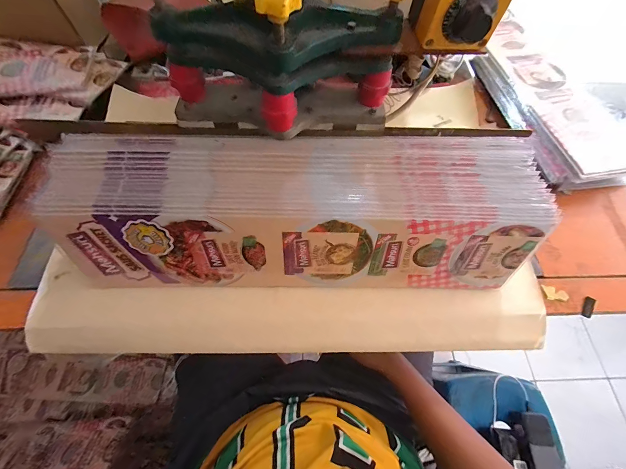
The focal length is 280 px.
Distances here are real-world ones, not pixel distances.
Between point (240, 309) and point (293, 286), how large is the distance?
87 mm

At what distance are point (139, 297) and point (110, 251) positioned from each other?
0.104m

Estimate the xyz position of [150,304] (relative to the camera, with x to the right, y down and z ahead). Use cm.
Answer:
(-23.7, 10.2, 40.6)

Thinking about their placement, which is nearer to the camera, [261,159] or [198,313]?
[261,159]

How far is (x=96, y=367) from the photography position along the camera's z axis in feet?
2.916

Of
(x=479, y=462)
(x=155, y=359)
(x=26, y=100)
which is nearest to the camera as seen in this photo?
(x=479, y=462)

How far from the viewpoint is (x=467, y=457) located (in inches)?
14.59

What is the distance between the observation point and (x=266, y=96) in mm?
299

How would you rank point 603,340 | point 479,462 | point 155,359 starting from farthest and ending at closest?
point 603,340, point 155,359, point 479,462

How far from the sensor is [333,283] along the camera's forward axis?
1.245 ft

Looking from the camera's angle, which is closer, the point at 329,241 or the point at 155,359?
the point at 329,241

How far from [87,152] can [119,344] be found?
0.837 ft

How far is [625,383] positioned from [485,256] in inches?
68.11

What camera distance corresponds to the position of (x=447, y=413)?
1.337 feet

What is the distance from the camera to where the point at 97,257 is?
1.097 feet

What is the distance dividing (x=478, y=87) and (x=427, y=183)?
41.9 cm

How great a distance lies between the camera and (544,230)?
31.2 cm

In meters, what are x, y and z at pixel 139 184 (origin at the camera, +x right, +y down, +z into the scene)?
(-0.192, -0.056, 0.309)

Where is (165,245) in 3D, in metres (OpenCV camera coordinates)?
(-0.171, 0.013, 0.323)

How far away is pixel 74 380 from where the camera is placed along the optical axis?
871mm

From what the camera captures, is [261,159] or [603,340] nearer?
[261,159]

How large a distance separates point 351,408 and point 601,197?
56.3cm

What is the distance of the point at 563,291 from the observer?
40.2 cm
